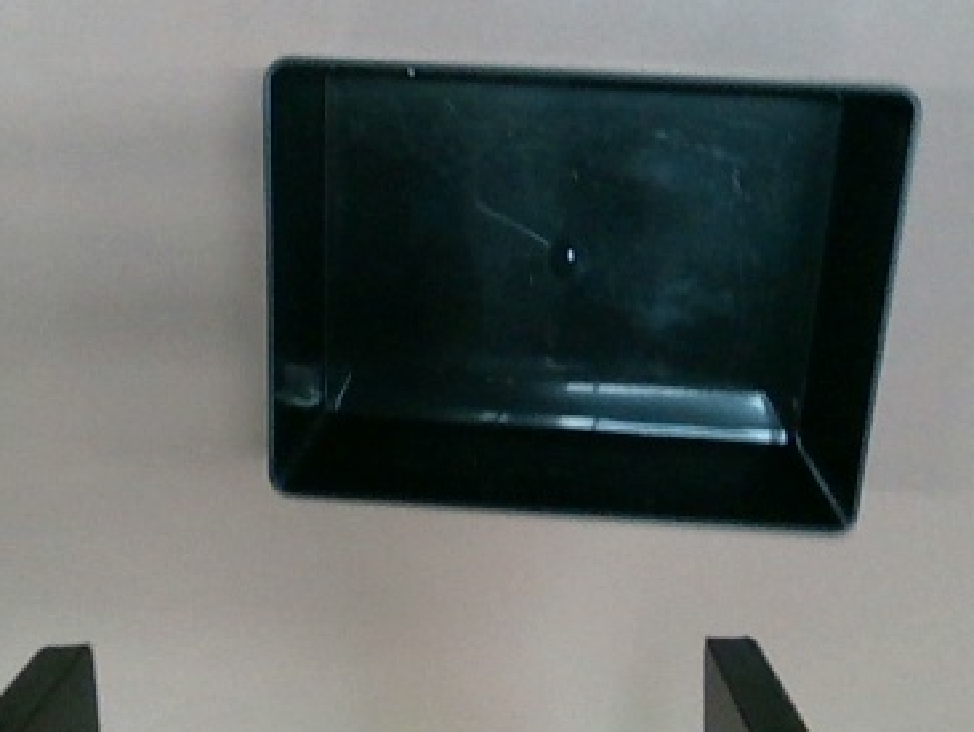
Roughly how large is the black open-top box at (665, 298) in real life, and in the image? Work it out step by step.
Physical size ≈ 33.1 cm
Edge pixels: (270, 277), (883, 310)
Size in pixels = √((883 − 270)² + (310 − 277)²) = 614 px
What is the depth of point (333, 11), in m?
0.60
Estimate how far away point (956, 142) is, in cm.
59.5
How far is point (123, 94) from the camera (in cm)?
62.6
